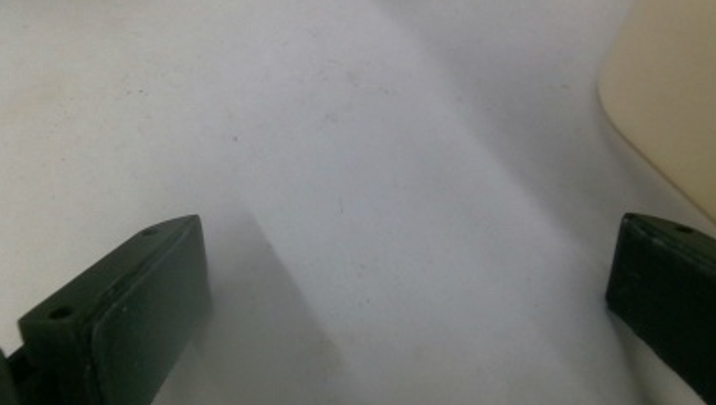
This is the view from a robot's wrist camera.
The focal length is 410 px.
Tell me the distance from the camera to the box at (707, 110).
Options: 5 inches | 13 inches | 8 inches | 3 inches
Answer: 3 inches
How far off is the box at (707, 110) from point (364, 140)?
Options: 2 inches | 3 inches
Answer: 3 inches
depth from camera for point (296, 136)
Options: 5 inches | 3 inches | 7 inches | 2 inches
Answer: 5 inches
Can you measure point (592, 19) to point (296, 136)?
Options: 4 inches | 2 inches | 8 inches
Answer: 4 inches
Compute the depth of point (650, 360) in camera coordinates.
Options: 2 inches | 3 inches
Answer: 3 inches
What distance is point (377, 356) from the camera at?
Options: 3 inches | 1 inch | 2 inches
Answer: 3 inches
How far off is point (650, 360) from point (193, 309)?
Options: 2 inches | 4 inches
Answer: 4 inches
